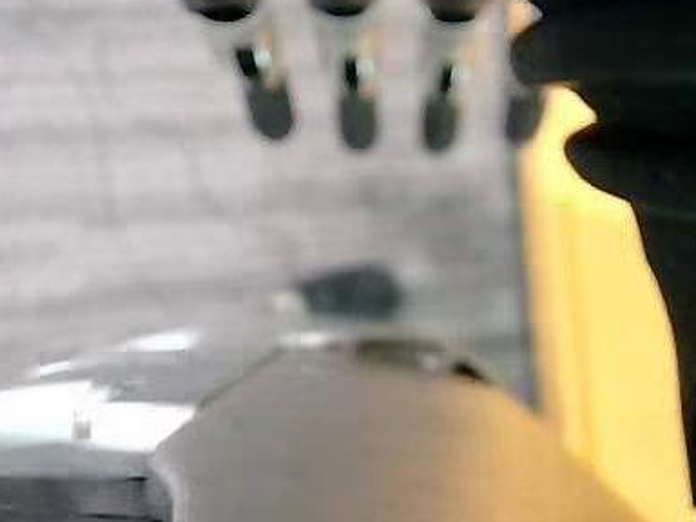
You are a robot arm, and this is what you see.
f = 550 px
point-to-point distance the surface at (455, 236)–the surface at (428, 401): 50.6 cm
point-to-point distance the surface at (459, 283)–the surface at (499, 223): 8.0 cm
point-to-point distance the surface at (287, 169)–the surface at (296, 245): 8.1 cm
